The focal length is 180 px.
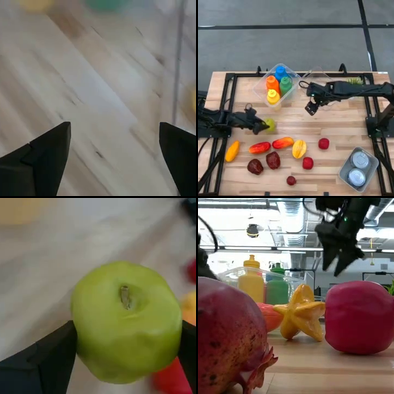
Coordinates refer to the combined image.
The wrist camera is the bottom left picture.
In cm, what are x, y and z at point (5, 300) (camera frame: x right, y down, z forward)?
(-6.9, 0.4, 13.8)

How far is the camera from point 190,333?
8.2 cm

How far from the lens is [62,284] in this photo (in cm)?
17.3

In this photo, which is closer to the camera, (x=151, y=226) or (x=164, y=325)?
(x=164, y=325)

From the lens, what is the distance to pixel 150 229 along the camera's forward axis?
345 mm

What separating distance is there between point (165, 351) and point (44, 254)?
0.462 ft

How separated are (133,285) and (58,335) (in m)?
0.046

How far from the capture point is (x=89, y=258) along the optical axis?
20.9cm

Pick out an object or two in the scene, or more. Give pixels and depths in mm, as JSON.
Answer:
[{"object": "green apple", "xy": [125, 329], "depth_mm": 81}]

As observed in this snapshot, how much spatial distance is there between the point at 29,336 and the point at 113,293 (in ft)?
0.271

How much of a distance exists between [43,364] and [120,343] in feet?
0.112

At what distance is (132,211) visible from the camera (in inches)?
12.82

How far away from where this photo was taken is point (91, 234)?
0.228 meters

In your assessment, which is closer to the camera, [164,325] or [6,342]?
[164,325]

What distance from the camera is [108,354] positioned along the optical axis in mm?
81

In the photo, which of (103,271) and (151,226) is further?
(151,226)

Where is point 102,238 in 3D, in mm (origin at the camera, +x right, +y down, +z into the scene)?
(7, -78, 239)

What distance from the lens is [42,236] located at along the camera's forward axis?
0.180 meters
